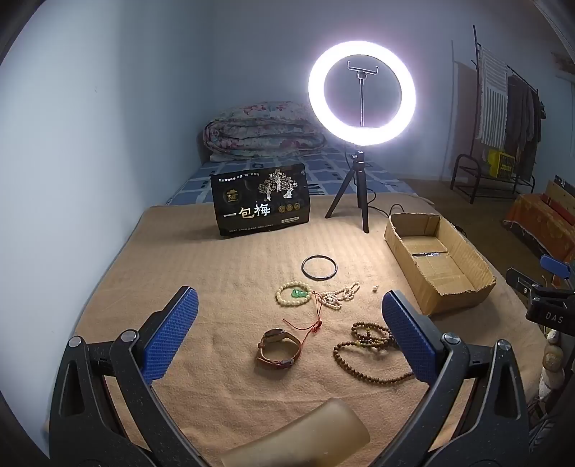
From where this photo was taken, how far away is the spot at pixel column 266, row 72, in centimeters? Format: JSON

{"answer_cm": 135.3}

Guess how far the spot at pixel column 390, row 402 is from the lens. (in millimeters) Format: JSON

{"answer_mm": 196}

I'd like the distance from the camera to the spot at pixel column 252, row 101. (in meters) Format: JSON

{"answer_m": 1.462}

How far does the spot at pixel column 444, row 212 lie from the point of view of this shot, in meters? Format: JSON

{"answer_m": 1.355}

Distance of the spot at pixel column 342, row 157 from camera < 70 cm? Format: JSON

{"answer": false}

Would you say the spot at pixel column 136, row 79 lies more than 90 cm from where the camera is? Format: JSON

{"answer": false}

